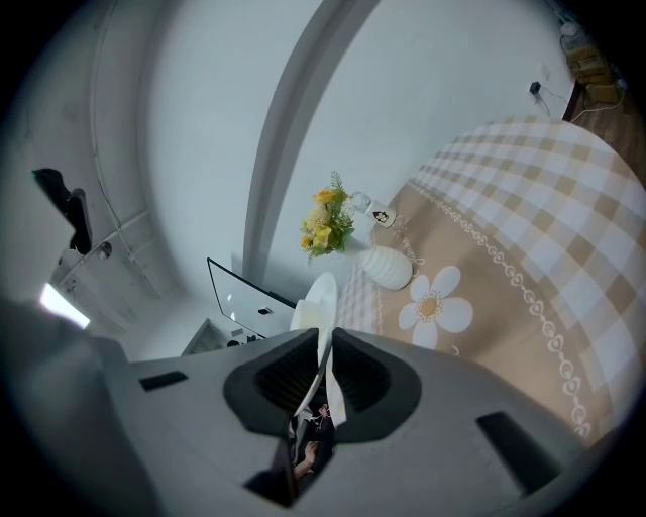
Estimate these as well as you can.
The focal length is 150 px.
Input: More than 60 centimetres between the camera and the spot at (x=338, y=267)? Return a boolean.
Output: True
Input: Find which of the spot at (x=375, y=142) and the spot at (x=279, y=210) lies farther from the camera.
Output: spot at (x=279, y=210)
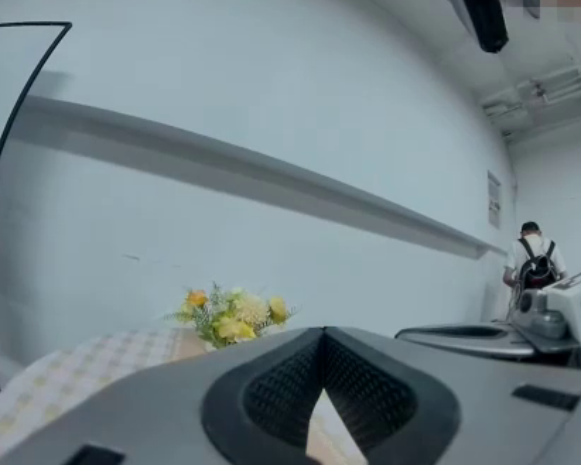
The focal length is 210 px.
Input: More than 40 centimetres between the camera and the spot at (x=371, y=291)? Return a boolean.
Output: True
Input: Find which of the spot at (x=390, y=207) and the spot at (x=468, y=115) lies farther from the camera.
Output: spot at (x=468, y=115)
